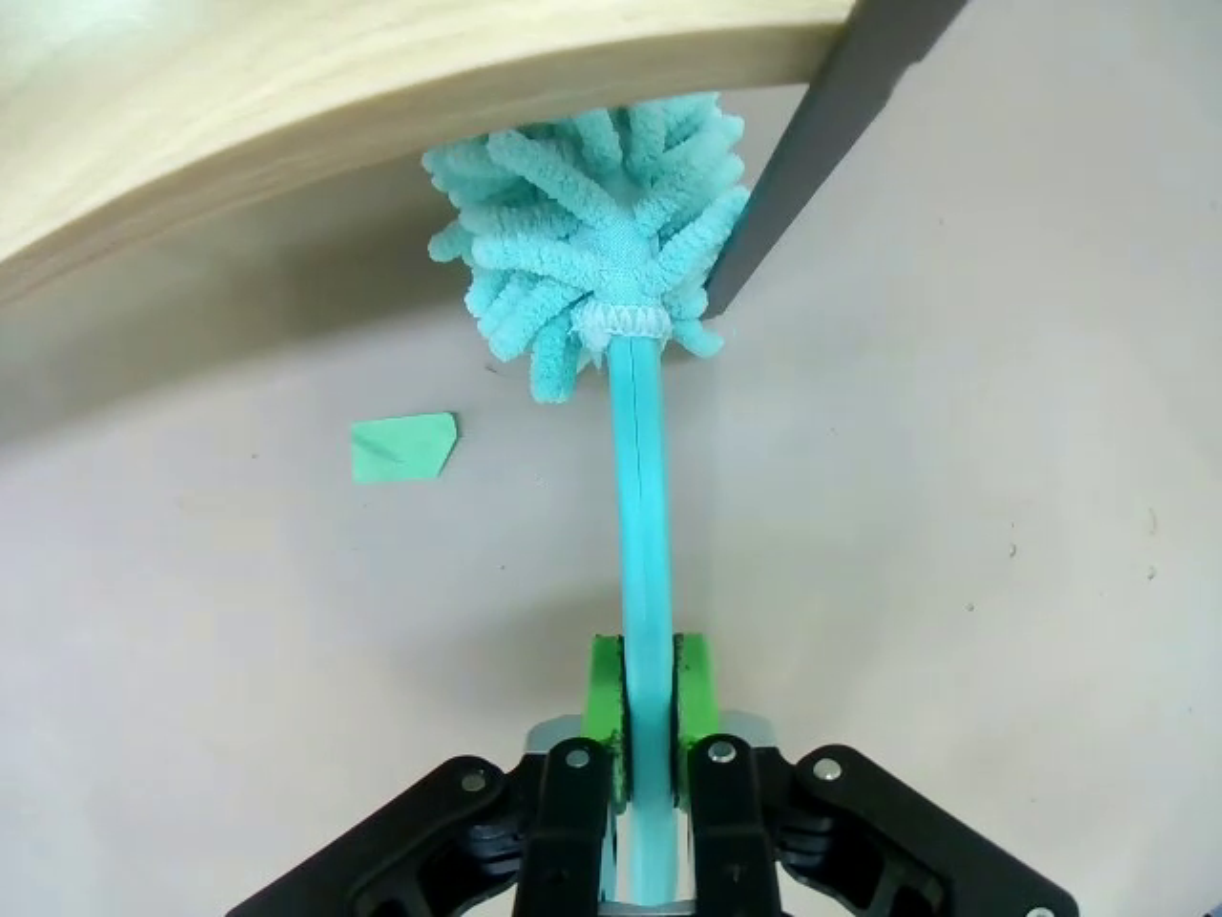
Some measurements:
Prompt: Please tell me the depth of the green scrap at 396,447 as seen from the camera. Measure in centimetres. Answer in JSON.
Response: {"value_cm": 22.1}

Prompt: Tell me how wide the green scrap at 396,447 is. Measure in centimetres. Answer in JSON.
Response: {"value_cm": 2.1}

